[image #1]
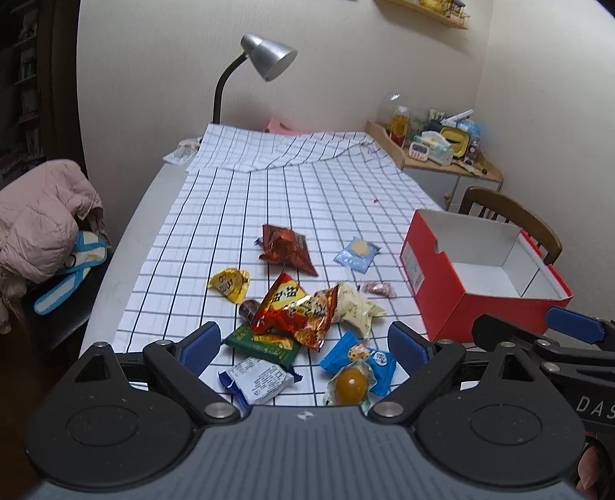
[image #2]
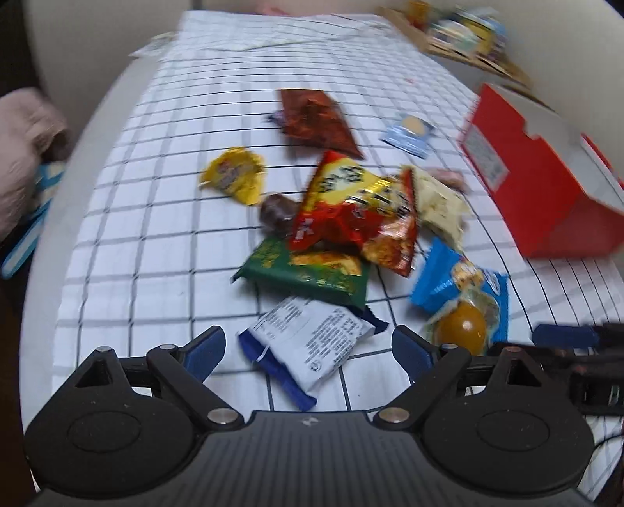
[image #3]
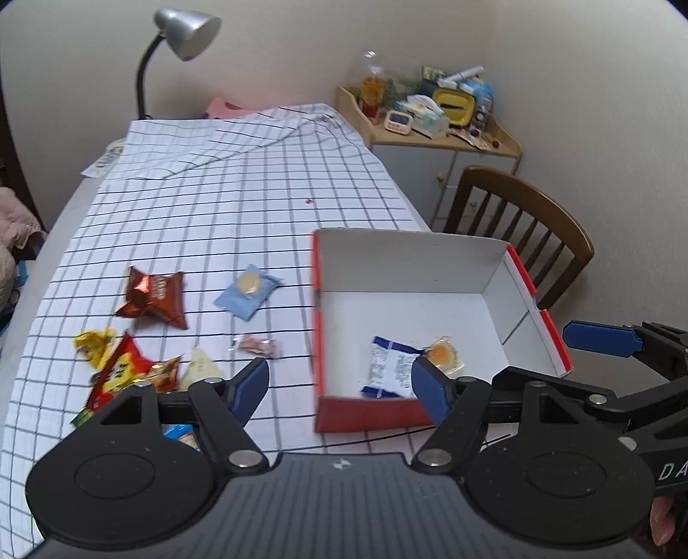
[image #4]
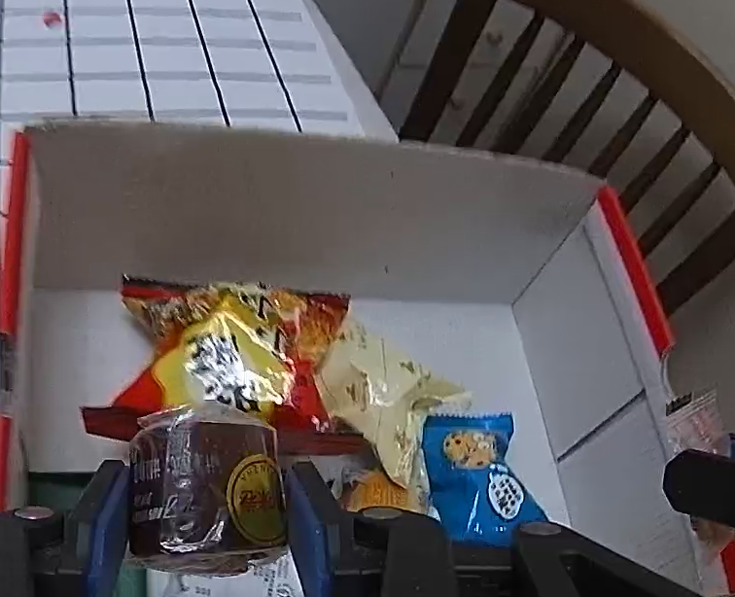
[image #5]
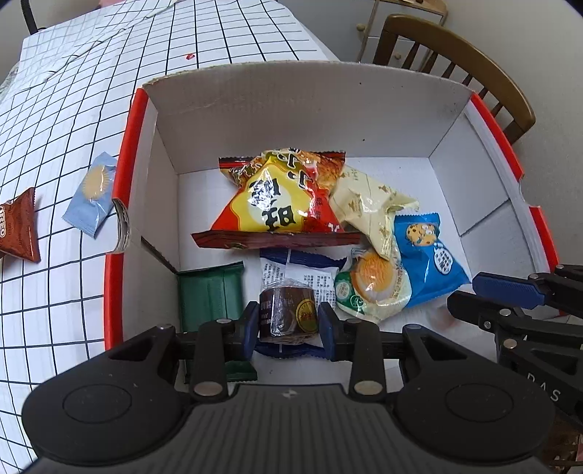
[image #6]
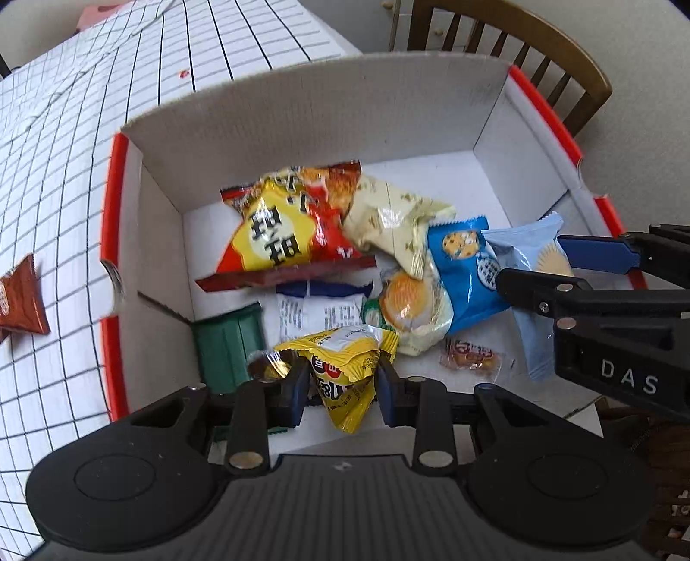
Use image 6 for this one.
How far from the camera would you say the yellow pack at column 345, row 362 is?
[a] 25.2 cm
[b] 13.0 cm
b
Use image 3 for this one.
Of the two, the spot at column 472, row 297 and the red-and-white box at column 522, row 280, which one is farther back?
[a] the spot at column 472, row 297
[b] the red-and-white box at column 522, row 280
a
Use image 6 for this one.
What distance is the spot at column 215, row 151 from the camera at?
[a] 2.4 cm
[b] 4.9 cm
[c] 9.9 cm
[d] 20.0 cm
d
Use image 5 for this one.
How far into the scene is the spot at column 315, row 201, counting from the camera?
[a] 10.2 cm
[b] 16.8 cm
b
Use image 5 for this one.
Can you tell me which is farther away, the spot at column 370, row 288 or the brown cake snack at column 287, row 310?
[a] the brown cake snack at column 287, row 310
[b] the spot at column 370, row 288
b
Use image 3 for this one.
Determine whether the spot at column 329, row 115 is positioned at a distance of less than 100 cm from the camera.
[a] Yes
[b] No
a
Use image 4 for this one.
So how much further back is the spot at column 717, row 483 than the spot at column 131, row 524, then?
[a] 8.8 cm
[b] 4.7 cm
b
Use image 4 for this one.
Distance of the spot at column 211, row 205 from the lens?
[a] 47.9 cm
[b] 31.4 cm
b
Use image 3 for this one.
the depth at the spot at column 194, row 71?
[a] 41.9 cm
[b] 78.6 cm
b
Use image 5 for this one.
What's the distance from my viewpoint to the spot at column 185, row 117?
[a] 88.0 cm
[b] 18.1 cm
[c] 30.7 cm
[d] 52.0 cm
b
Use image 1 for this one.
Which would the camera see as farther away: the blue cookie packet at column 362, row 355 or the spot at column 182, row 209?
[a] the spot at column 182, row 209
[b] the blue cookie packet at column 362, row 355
a
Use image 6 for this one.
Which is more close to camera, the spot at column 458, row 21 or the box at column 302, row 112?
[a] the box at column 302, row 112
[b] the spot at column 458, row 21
a
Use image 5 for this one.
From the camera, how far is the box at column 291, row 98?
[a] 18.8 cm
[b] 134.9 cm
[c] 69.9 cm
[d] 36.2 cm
a
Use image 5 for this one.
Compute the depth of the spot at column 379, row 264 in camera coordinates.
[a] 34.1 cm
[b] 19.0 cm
b
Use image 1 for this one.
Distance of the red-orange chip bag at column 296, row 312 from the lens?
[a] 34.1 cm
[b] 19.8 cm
a
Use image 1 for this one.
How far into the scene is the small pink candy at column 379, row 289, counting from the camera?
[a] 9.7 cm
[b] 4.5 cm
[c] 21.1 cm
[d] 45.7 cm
d
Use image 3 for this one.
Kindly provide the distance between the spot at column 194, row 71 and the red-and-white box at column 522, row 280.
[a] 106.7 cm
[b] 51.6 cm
a
